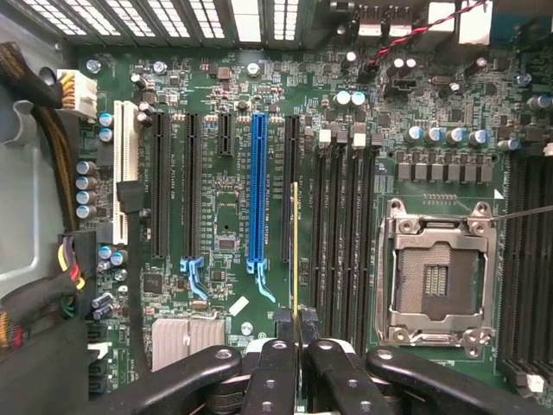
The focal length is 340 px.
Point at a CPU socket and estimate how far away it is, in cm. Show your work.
Position in the image: (436, 259)
Edges: (433, 346), (438, 215)
Apparent size = sqrt((438 - 433)^2 + (346 - 215)^2) = 131 px
Physical size: about 8.4 cm
Distance from the camera = focal length * physical size / apparent size = 340 * 8.4 / 131 = 21.8 cm
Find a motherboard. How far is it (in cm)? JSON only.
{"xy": [398, 159], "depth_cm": 21.5}
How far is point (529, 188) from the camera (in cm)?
21.1
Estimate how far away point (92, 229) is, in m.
0.216
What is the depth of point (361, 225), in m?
0.215
